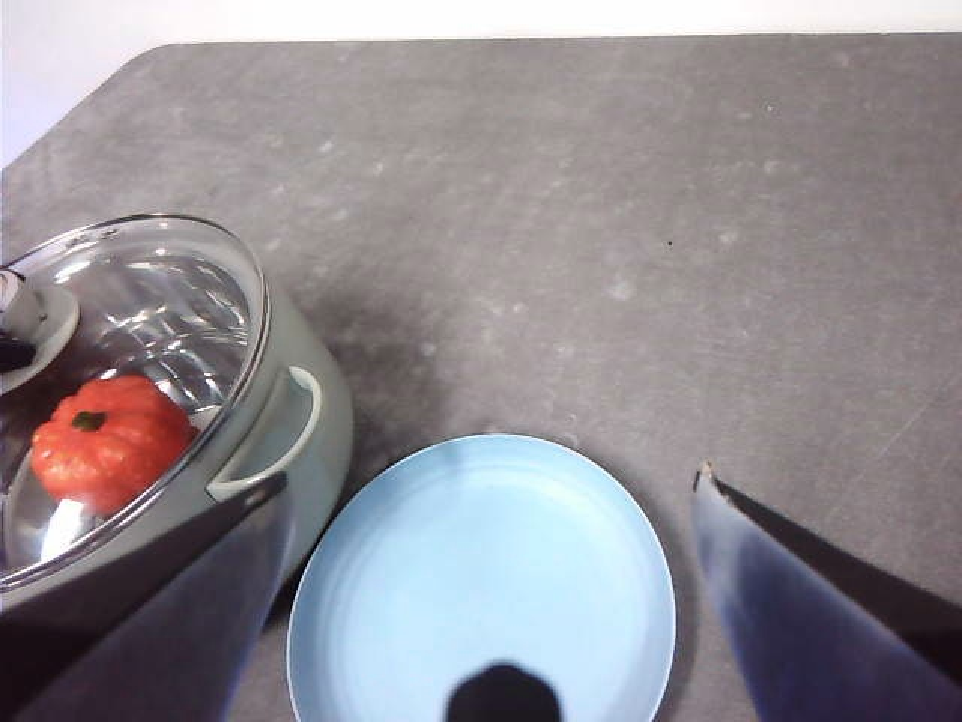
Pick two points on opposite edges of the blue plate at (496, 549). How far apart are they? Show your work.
Physical span: about 19.7 cm
Edge pixels: (302, 578), (669, 578)
Span in the image = 669 - 302 = 367 px
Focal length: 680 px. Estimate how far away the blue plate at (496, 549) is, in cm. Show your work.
Depth = focal length * physical span / span in the image = 680 * 19.7 / 367 = 36.5 cm
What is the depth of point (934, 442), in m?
0.368
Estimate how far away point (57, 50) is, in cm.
100.8
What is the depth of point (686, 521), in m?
0.373
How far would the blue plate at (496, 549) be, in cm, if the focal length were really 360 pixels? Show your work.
Depth = focal length * physical span / span in the image = 360 * 19.7 / 367 = 19.3 cm
